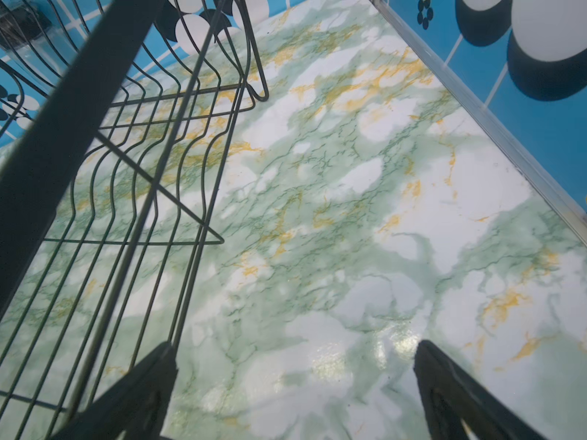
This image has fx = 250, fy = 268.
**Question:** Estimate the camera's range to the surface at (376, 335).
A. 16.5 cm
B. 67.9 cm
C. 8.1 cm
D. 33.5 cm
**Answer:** A

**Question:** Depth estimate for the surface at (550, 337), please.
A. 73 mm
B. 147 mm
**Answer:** B

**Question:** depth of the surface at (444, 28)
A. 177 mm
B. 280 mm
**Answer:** B

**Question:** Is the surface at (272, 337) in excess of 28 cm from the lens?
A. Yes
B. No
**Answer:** B

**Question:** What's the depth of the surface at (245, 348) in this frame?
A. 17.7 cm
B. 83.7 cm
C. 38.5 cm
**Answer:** A

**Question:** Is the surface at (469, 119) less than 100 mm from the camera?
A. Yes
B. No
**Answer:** B

